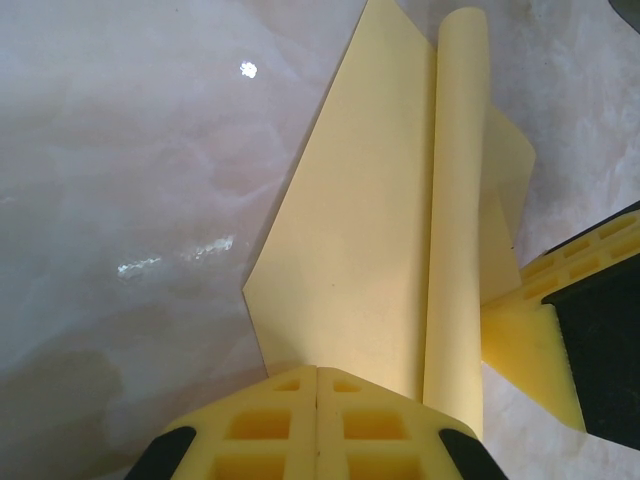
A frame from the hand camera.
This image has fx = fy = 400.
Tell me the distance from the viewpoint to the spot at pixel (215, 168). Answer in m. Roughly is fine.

Depth: 0.08 m.

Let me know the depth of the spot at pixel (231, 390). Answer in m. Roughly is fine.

Roughly 0.09 m from the viewpoint.

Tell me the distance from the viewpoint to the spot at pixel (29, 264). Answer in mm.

65 mm from the camera.

